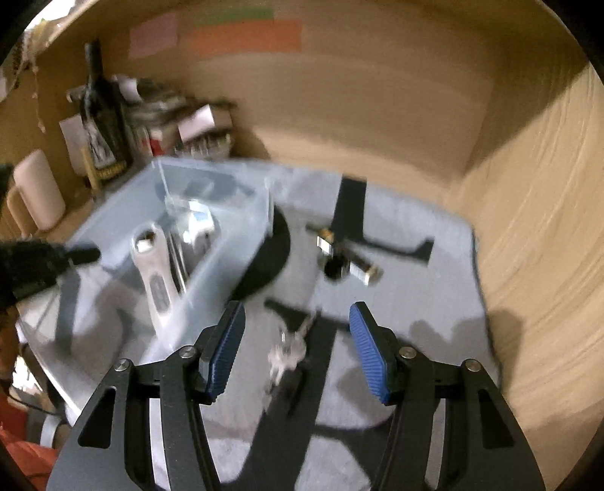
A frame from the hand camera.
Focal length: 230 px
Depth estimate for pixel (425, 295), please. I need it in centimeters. About 22.7 cm.
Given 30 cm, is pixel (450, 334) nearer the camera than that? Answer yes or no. yes
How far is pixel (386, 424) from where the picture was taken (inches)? That's 5.4 in.
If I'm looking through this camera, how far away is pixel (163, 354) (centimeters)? Estimated at 11.4 cm.
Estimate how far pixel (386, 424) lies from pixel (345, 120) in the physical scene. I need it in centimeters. 40.3 cm or so.
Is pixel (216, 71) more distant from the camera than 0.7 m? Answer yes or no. no
